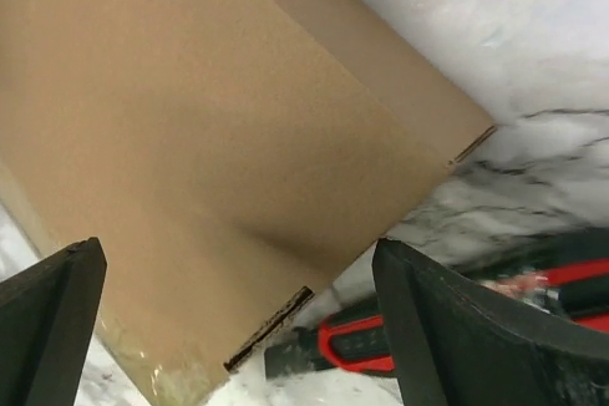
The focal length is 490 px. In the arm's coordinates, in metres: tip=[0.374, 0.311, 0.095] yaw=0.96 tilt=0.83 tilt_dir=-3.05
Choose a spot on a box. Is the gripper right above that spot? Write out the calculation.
Box: pixel (165, 89)
Spot straight below the gripper: (258, 241)
Gap right in the image ≈ -0.037 m
Gap up in the image ≈ 0.048 m
Image right, in the arm's axes = (cos(yaw), sin(yaw)) = (cos(0.96), sin(0.96)) = (0.574, 0.819)
Image up, in the arm's axes = (-sin(yaw), cos(yaw)) = (-0.819, 0.574)
Move = gap right × image right + gap up × image up = -0.037 × (0.574, 0.819) + 0.048 × (-0.819, 0.574) = (-0.061, -0.003) m
Target = tip + move = (0.374, 0.311) + (-0.061, -0.003) = (0.313, 0.308) m
Distance to move = √((-0.061)² + (-0.003)²) = 0.061 m
Lined up (within 0.02 m)? 0.061 ≥ 0.02, so no
